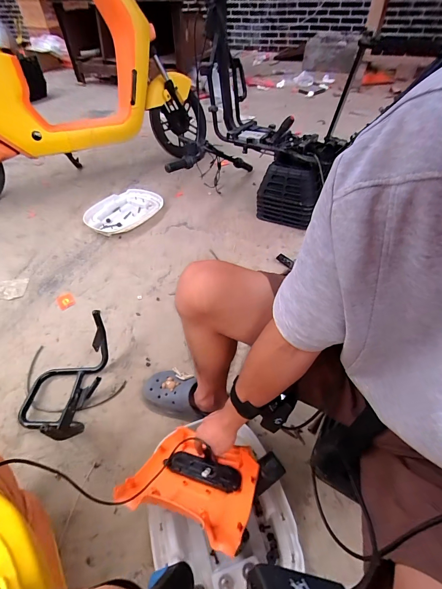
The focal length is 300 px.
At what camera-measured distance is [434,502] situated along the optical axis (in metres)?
0.336

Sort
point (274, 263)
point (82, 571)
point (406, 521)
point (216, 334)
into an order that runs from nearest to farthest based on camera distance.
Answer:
point (406, 521) → point (216, 334) → point (82, 571) → point (274, 263)

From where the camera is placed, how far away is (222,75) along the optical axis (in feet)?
3.928

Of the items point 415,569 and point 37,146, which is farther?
point 37,146

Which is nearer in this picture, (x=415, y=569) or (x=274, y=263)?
(x=415, y=569)

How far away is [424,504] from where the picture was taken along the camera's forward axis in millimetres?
343

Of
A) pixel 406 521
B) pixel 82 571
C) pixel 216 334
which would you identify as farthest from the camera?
pixel 82 571

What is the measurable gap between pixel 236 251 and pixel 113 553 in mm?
977

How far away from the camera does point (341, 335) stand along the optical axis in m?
0.327

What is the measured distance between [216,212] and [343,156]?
1.221 meters

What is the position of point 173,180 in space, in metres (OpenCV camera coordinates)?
(-0.254, -0.615, 1.639)

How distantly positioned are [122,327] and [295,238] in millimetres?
758

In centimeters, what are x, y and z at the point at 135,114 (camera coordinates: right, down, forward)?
(-43.9, -92.2, 154.9)

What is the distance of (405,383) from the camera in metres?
0.303

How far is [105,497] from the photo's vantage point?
664mm

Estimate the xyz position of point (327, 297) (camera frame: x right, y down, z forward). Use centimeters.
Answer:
(10.7, 0.3, 30.4)

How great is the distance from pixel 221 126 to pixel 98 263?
160.7cm

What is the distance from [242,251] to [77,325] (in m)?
0.668

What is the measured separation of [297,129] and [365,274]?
240.9 cm

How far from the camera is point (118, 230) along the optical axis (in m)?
1.309

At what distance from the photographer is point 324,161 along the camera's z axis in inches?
43.43

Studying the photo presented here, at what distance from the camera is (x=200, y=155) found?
1391 millimetres

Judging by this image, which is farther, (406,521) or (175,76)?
(175,76)
